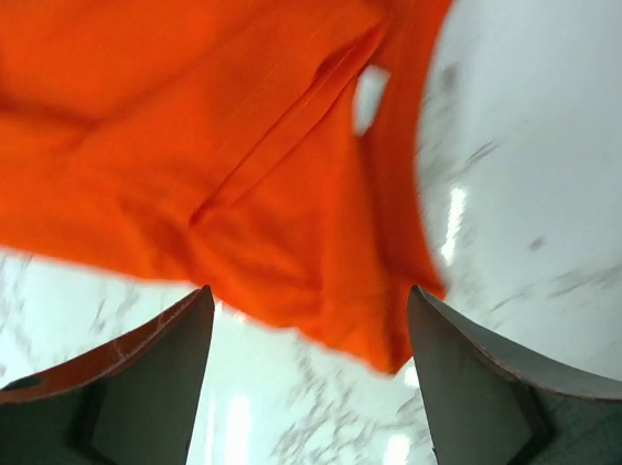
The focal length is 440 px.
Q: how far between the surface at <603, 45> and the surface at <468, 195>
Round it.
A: Approximately 9 cm.
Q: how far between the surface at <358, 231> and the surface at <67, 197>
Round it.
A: Approximately 18 cm.
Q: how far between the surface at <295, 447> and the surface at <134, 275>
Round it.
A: Approximately 16 cm.
